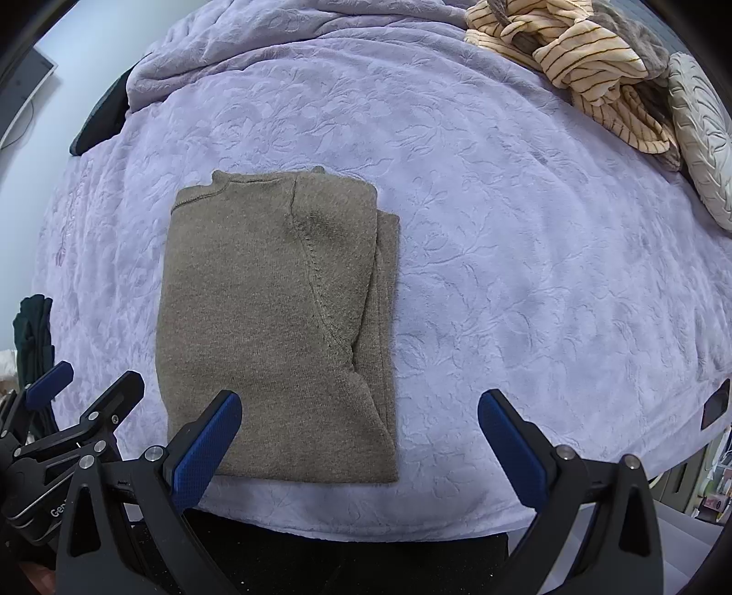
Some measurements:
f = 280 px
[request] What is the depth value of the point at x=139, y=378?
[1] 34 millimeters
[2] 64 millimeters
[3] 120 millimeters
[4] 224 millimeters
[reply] [3] 120 millimeters
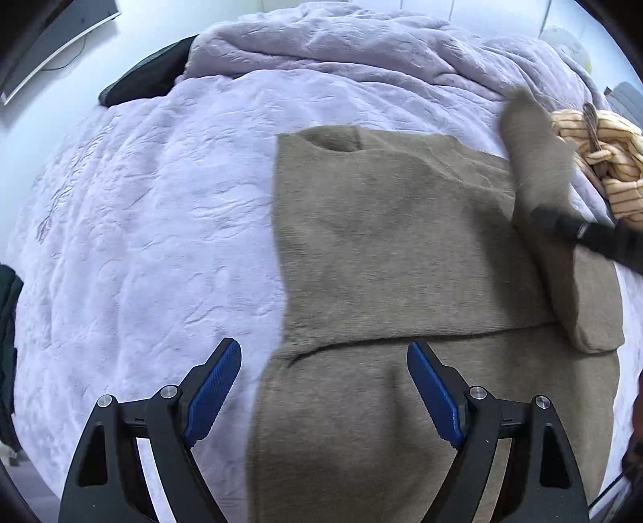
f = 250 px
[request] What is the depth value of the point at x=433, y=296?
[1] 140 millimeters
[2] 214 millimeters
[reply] [1] 140 millimeters
